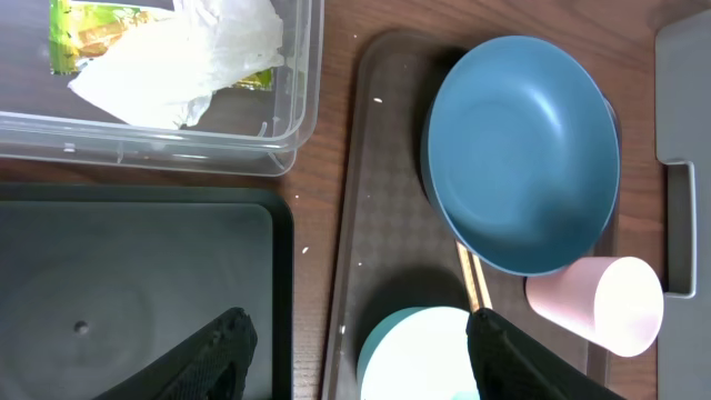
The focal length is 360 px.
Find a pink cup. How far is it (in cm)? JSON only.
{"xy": [601, 298], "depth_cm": 26.7}
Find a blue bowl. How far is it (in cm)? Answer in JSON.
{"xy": [522, 148], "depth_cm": 35.7}
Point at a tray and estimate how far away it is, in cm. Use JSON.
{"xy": [131, 261], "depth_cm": 24.8}
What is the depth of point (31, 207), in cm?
23.0
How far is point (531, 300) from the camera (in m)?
0.342
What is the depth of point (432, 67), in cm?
33.0
